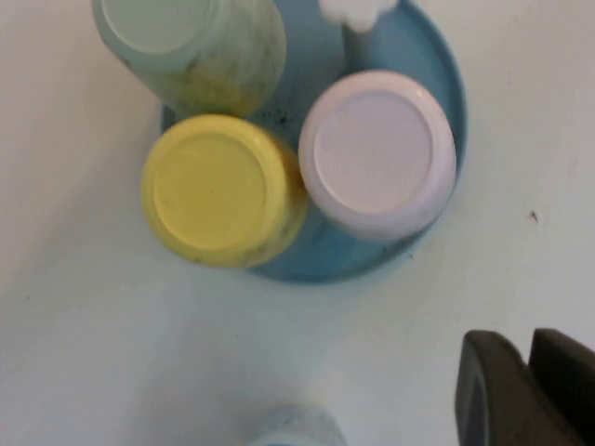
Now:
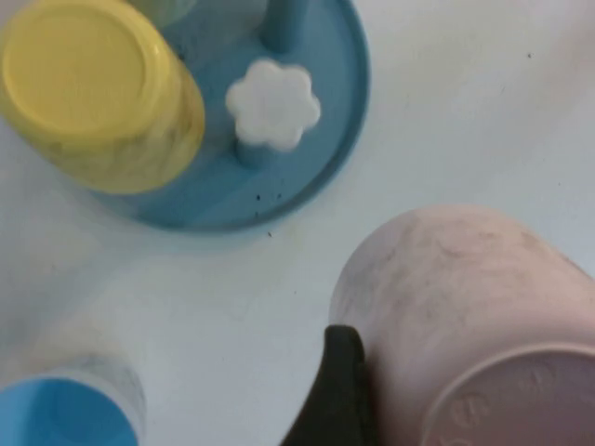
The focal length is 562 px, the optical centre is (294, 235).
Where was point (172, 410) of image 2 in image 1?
[371, 442]
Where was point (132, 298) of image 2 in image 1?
[305, 349]
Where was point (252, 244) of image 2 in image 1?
[397, 271]
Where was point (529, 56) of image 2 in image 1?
out of view
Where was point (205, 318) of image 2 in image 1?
[375, 351]
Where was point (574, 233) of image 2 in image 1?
out of view
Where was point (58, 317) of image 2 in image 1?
[248, 381]
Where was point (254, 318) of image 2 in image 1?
[421, 340]
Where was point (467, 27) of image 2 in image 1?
out of view
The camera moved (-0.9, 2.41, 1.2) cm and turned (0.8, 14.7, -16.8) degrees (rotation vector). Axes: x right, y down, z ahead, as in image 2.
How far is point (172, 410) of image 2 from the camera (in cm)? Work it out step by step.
In image 1: (371, 442)
Lens distortion: small
With the camera's turn undone = (371, 442) rotated by (-0.8, -14.7, 16.8) degrees = (162, 446)
Disparity in y = 446 − 410 = 36 px
Pixels from centre = 446 − 235 = 211 px
Depth = (focal length × move down − pixels from centre × move ahead) / disparity = (562 × 2.41 − 211 × 1.2) / 36 = (1354.42 − 253.2) / 36 = 1101.22 / 36 = 30.6 cm
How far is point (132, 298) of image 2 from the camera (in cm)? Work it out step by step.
In image 1: (305, 349)
Lens distortion: small
With the camera's turn undone = (305, 349) rotated by (-0.8, -14.7, 16.8) degrees = (124, 338)
Disparity in y = 338 − 298 = 40 px
Pixels from centre = 338 − 235 = 103 px
Depth = (focal length × move down − pixels from centre × move ahead) / disparity = (562 × 2.41 − 103 × 1.2) / 40 = (1354.42 − 123.6) / 40 = 1230.82 / 40 = 30.8 cm
